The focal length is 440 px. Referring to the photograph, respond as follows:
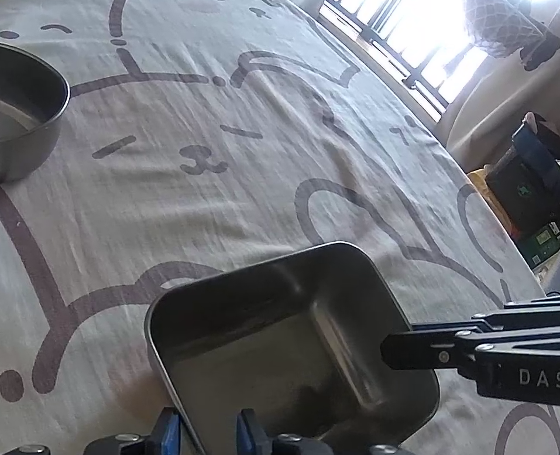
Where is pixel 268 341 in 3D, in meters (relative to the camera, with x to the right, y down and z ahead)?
(-0.005, 0.059, 0.222)

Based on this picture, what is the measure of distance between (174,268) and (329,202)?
0.140 m

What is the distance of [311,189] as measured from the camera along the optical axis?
326 mm

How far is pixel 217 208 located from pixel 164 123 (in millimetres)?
81

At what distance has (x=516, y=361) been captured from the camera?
141mm

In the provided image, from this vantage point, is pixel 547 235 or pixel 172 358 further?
pixel 547 235

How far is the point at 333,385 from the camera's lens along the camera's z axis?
0.733 feet

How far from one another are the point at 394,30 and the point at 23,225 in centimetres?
274.2

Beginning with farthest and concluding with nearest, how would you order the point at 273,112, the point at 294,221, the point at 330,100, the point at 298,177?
1. the point at 330,100
2. the point at 273,112
3. the point at 298,177
4. the point at 294,221

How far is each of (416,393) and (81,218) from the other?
202mm

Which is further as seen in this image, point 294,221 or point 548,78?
point 548,78

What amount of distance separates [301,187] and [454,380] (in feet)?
0.584

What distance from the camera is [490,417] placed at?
282mm

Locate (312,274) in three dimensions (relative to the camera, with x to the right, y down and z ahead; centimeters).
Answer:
(1.7, 2.4, 23.0)

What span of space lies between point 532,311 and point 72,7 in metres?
0.438

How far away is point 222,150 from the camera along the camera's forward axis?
0.310 m

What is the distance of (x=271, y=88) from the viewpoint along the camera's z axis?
392 mm

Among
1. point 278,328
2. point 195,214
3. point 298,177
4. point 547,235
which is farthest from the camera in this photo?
point 547,235

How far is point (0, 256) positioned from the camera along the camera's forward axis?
0.191 m

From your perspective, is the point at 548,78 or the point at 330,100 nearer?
the point at 330,100

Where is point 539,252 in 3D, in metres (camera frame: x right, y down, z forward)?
(1.078, 0.045, 1.583)

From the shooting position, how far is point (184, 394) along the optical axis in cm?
19.3

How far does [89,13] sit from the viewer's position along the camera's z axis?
0.359 metres
